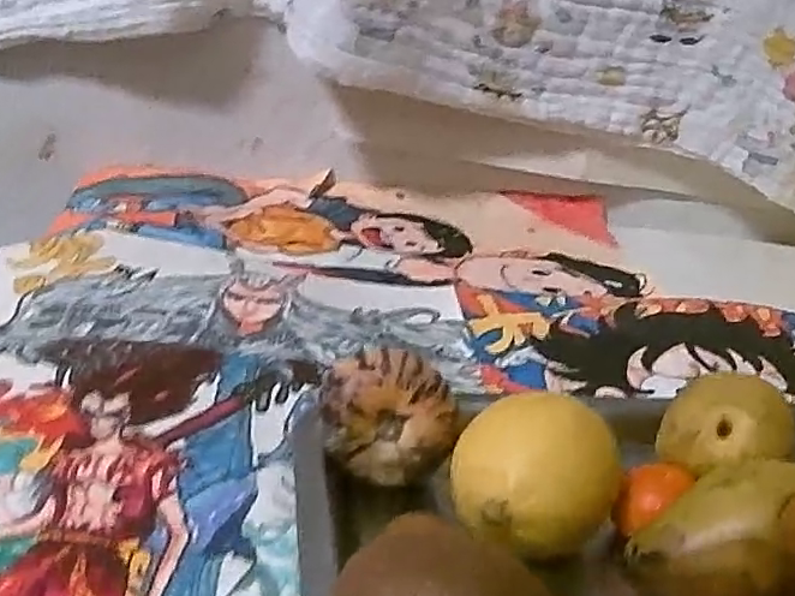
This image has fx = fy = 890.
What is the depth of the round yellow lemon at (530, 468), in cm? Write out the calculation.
True span ≈ 5.4 cm
Endpoints: (462, 433), (610, 509)
Span in pixels = sqrt((610 - 462)^2 + (509 - 433)^2) = 166 px
Depth = focal length * true span / span in pixels = 890 * 5.4 / 166 = 29.0 cm
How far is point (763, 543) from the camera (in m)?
0.256
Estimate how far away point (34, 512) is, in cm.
28.4
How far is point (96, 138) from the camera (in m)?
0.568
